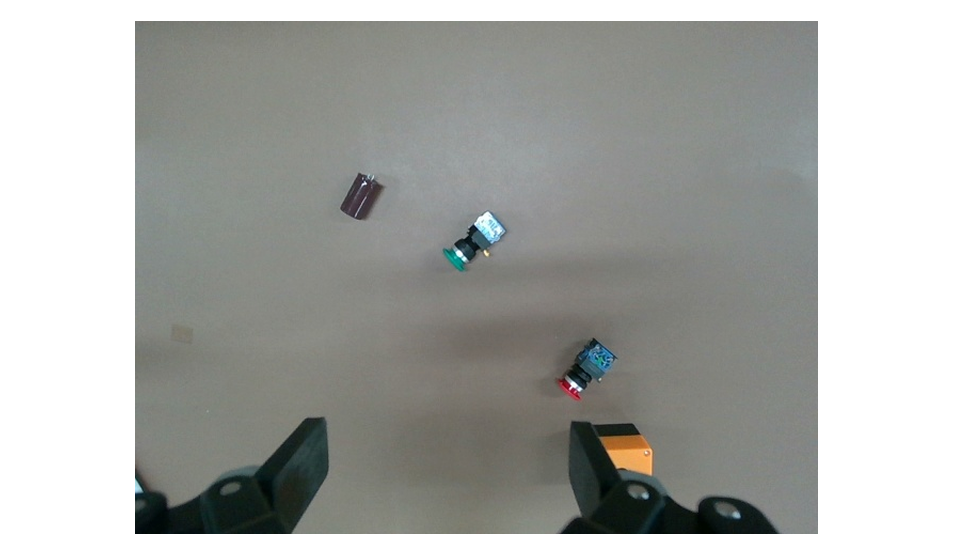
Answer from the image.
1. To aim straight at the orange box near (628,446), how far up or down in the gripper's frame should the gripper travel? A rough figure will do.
down by 19 centimetres
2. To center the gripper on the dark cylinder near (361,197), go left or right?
left
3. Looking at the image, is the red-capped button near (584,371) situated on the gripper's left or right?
right
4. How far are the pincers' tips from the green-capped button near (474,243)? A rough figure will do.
36 centimetres
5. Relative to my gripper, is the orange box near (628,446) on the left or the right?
right
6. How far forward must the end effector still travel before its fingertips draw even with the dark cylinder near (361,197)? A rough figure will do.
36 centimetres
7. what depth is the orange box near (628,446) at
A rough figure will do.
52 centimetres
